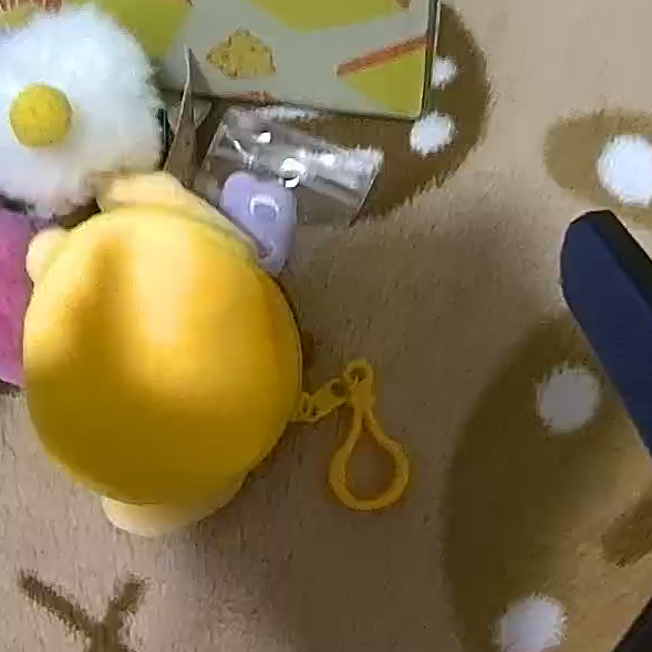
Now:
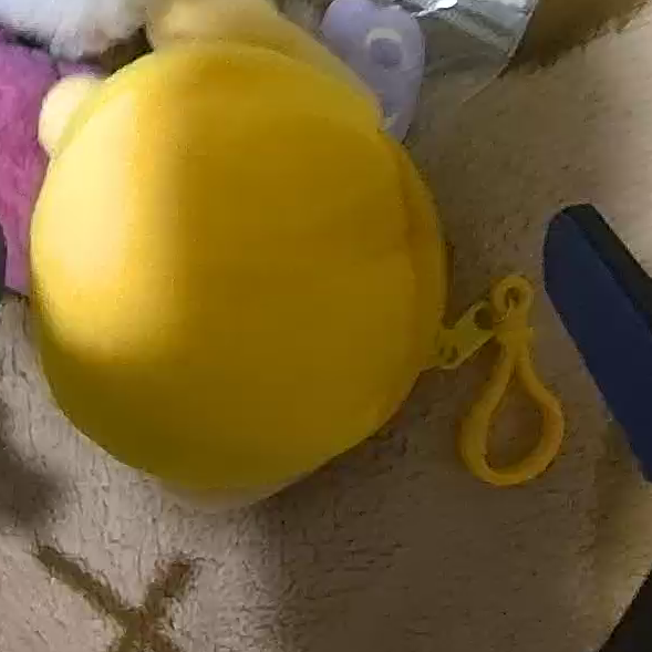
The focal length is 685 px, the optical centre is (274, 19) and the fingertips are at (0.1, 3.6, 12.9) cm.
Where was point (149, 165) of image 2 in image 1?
[98, 285]
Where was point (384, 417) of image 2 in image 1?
[263, 453]
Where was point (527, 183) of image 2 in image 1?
[369, 296]
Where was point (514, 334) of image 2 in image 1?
[360, 400]
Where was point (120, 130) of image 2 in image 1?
[78, 264]
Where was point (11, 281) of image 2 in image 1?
[8, 374]
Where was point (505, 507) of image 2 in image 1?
[369, 527]
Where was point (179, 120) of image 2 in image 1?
[116, 256]
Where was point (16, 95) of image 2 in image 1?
[8, 243]
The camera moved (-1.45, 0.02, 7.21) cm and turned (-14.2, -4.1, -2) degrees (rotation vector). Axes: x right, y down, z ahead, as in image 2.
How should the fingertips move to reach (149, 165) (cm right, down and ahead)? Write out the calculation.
Match in image 1: (98, 285)
Lens distortion: too large to triangulate
Estimated depth ≈ 11.0 cm
Right of the camera = (x − centre x) × depth ÷ focal length = (149 − 274) × 11.0 ÷ 685 = -2.0 cm
Down from the camera = (y − centre y) × depth ÷ focal length = (165 − 19) × 11.0 ÷ 685 = 2.3 cm
From the fingertips = (right, down, depth) − fingertips = (-2.0, 2.3, 11.0) − (0.1, 3.6, 12.9) = (-2.1, -1.3, -1.9) cm
Is that point where the fingertips would close? maybe
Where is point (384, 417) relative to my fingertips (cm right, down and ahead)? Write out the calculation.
Match in image 1: (263, 453)
Lens distortion: too large to triangulate
Estimated depth ≈ 11.4 cm
Right of the camera ≈ 2.1 cm
Down from the camera ≈ 7.6 cm
From the fingertips = (right, down, depth) − fingertips = (2.1, 7.6, 11.4) − (0.1, 3.6, 12.9) = (2.0, 4.0, -1.5) cm
Is that point where the fingertips would close? no
